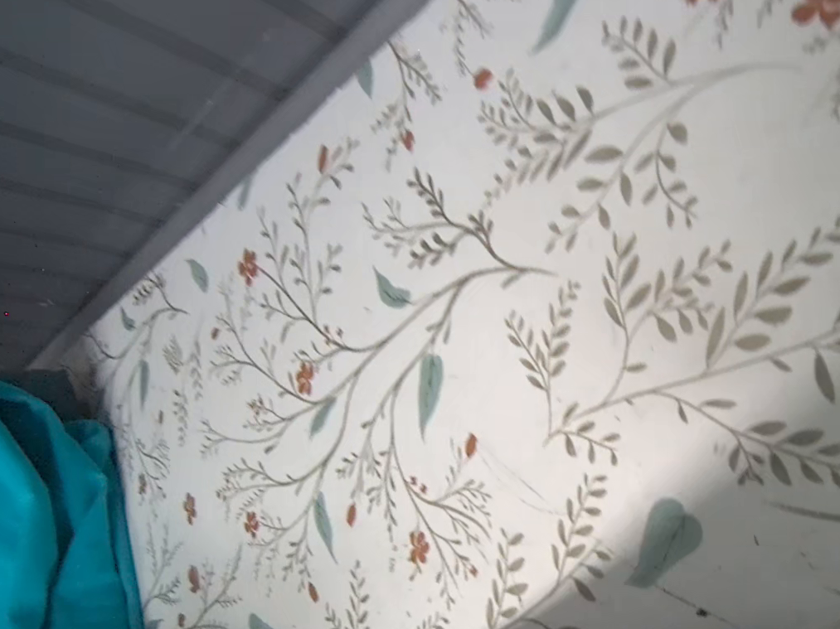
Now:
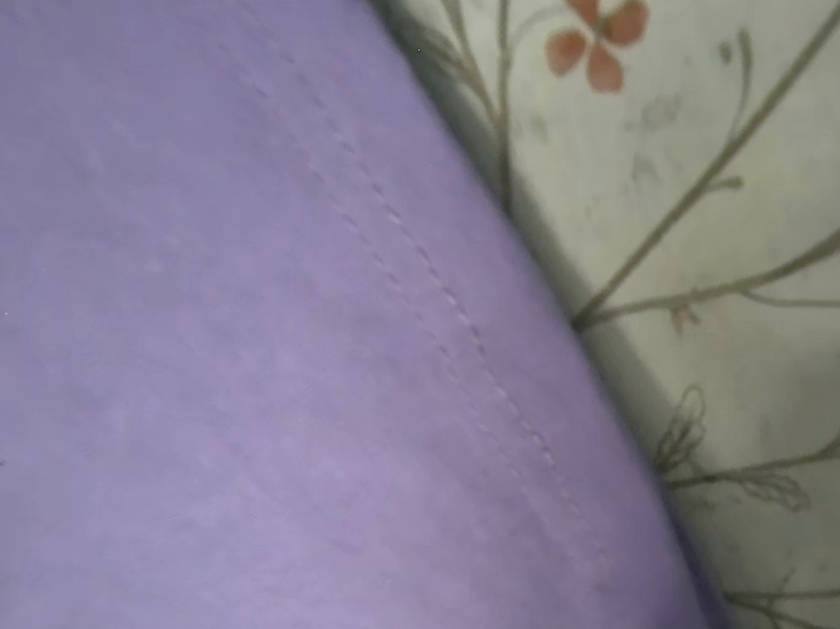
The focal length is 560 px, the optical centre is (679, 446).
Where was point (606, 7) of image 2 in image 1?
out of view
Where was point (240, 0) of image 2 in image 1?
out of view
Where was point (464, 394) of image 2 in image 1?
out of view
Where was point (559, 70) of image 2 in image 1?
out of view
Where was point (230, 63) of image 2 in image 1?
out of view
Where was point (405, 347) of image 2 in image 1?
out of view
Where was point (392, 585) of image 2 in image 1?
out of view
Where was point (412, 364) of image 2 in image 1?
out of view
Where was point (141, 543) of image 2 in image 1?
out of view
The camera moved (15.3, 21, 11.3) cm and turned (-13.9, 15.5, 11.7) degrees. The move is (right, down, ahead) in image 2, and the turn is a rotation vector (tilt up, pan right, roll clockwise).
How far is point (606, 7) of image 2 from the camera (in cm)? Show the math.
Match in image 1: out of view, so can't triangulate
Depth by eye ≈ 6.6 cm
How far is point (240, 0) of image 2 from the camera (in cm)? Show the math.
Match in image 1: out of view, so can't triangulate
Depth by eye ≈ 7.1 cm
